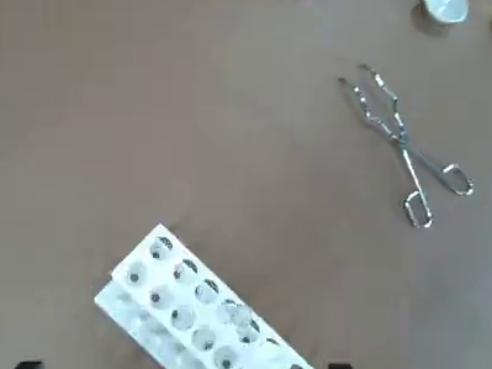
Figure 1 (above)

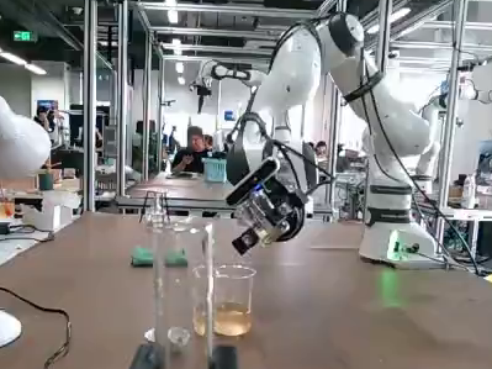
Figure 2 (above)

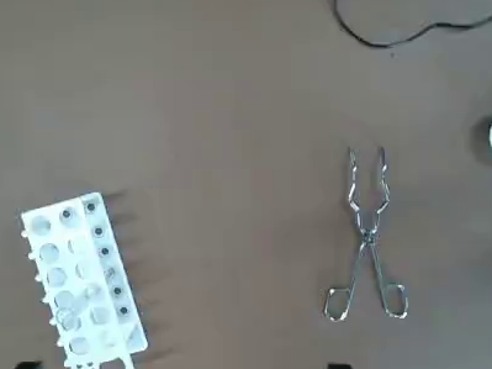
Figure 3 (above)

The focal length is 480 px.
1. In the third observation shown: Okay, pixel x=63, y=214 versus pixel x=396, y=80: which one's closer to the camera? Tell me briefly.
Pixel x=63, y=214, it seems.
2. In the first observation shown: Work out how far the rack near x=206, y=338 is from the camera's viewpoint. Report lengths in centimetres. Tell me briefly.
45.0cm.
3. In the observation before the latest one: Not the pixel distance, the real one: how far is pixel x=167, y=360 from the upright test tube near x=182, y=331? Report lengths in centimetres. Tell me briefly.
They're about 1.0cm apart.
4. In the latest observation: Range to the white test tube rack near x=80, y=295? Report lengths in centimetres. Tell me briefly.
52.4cm from the camera.
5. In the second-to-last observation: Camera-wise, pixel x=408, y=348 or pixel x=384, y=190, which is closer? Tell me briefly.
Pixel x=408, y=348 is in front.
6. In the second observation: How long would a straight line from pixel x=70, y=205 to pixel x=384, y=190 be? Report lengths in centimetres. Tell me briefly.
114.1cm or so.
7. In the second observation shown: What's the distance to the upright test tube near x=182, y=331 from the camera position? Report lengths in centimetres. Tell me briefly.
I'd estimate 13.4cm.
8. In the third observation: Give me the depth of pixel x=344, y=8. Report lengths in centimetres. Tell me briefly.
61.3cm from the camera.
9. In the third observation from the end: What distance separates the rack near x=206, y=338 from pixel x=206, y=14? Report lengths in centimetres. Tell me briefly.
Approximately 41.6cm.
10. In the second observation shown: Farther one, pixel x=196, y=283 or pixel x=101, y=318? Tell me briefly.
Pixel x=101, y=318 lies farther out.
